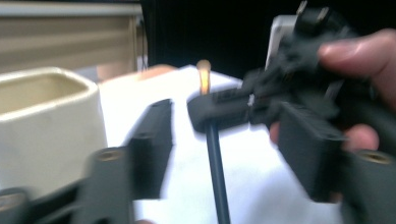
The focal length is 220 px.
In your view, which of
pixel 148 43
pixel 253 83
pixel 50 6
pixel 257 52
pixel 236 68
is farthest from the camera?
pixel 148 43

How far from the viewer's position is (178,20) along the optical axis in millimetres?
1280

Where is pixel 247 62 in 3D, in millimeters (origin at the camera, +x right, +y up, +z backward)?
(241, 243, -1082)

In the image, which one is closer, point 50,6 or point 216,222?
point 216,222

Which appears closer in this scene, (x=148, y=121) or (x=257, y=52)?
(x=148, y=121)

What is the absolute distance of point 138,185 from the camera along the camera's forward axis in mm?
83

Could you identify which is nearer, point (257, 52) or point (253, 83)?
point (253, 83)

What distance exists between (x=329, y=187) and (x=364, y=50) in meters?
0.082

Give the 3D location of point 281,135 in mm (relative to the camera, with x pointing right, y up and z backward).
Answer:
(38, -11, -100)

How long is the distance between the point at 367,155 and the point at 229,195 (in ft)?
0.590

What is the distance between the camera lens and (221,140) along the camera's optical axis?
0.317 m

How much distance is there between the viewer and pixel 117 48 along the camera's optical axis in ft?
5.563

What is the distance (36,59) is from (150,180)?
158.8cm

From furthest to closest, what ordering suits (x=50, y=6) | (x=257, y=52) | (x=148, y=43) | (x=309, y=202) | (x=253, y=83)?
(x=148, y=43), (x=50, y=6), (x=257, y=52), (x=309, y=202), (x=253, y=83)

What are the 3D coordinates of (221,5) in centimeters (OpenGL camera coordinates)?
(11.4, 51.7, -107.1)

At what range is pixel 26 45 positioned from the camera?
1261mm

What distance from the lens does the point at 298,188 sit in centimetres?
24.3

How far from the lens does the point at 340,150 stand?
2.79 inches

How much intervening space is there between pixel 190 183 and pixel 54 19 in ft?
4.914

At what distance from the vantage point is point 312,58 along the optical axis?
0.134 meters

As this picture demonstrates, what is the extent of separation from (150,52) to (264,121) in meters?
1.509

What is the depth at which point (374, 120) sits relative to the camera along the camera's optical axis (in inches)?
4.77

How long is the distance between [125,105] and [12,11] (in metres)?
1.203
